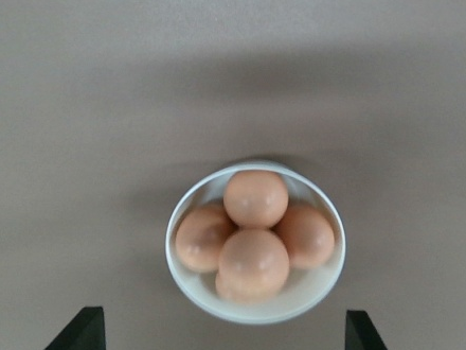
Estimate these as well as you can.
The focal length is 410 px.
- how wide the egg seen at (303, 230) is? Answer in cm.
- Probably around 3.2 cm.
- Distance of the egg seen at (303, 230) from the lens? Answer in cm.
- 26.8 cm or so.
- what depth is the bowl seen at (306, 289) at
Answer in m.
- I'd estimate 0.295 m.
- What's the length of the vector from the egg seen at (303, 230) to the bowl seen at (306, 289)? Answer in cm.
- That's roughly 5.3 cm.
